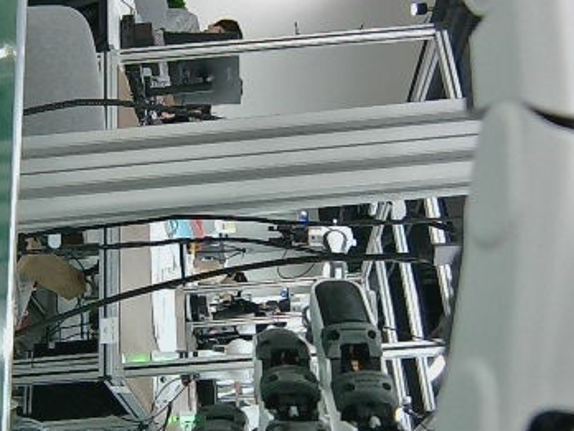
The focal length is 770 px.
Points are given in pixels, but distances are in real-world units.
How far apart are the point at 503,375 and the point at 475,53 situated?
1.13 inches

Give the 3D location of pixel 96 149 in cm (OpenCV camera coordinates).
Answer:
(-12.9, -4.5, 51.3)

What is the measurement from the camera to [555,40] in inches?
2.51

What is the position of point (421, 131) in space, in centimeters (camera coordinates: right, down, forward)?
(8.9, -5.6, 52.6)

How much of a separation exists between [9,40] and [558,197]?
13.33 inches

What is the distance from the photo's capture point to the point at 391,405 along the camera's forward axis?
0.687ft

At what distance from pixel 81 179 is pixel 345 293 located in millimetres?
318

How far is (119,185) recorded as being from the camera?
0.502 meters

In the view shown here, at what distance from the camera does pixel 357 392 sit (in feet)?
0.711

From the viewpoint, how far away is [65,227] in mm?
507

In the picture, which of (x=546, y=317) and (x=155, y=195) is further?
(x=155, y=195)

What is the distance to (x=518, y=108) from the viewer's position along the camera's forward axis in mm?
64

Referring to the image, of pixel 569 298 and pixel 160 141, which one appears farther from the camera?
pixel 160 141

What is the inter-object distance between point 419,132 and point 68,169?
0.237m

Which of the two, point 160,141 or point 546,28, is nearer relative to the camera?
point 546,28

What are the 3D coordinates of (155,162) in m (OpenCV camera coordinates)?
(-0.088, -0.035, 0.508)

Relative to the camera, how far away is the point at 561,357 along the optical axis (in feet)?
0.213

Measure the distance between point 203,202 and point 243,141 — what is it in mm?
50

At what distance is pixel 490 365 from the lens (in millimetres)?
68

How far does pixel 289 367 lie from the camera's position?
0.237 metres
